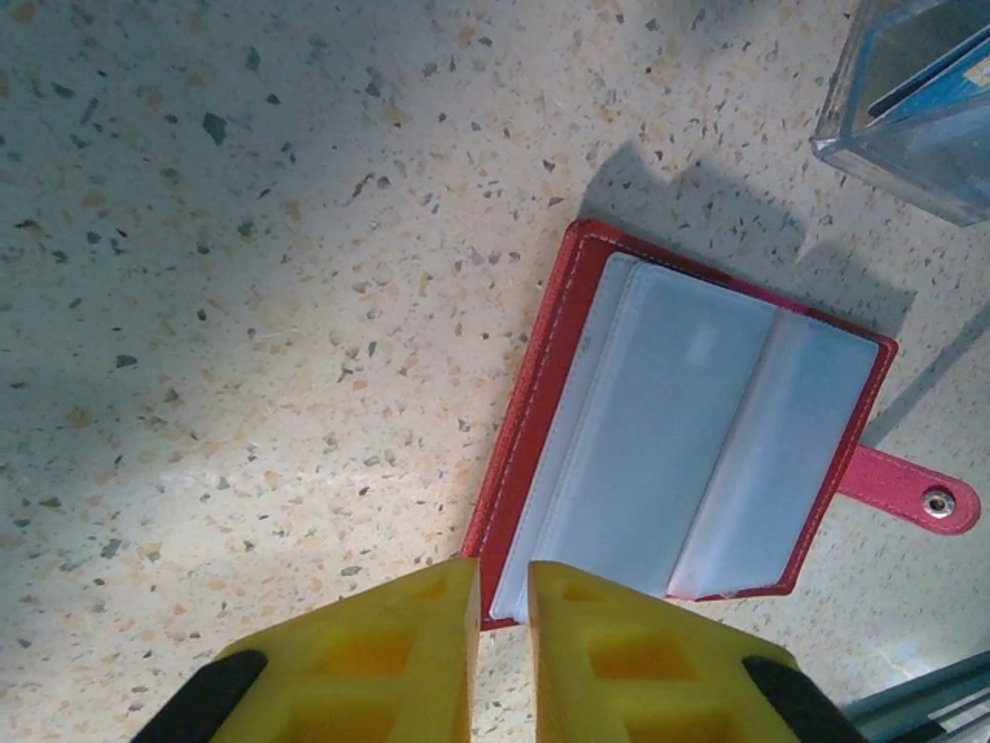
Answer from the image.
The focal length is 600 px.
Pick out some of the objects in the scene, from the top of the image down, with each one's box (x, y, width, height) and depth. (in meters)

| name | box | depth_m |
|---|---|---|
| clear plastic box | [812, 0, 178, 226] | 0.151 |
| red card holder wallet | [461, 220, 520, 408] | 0.221 |

